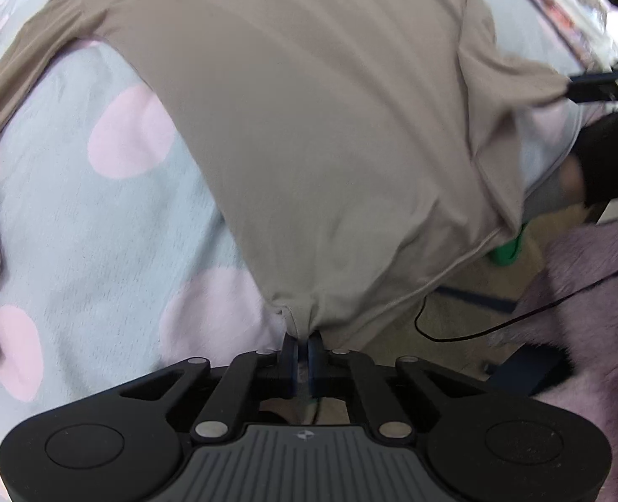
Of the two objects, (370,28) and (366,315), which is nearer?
(366,315)

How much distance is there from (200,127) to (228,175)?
0.103 feet

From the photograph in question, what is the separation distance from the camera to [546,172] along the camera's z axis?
18.2 centimetres

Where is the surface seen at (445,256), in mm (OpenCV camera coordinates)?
(72, 3, 155)

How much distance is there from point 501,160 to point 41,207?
0.280m

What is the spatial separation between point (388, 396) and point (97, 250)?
5.63 inches

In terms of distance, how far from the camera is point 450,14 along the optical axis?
0.180 meters

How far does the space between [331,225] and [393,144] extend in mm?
56

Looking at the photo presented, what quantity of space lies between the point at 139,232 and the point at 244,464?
12.0 cm

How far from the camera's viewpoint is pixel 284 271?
0.135 m

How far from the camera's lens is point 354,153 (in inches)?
5.62

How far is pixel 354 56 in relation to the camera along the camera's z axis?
6.26 inches

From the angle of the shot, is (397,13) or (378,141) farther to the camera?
(397,13)

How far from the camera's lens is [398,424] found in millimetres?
59

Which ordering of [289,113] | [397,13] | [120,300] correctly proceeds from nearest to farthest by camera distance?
[120,300] → [289,113] → [397,13]

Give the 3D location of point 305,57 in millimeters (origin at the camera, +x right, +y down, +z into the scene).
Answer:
(-2, -112, 155)

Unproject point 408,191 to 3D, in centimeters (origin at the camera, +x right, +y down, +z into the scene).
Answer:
(4.8, -2.9, 14.3)

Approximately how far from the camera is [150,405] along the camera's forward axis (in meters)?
0.061

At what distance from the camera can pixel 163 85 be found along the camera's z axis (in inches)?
5.52

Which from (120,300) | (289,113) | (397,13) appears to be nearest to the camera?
(120,300)

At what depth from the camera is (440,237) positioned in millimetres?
151

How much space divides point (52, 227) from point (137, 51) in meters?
0.115
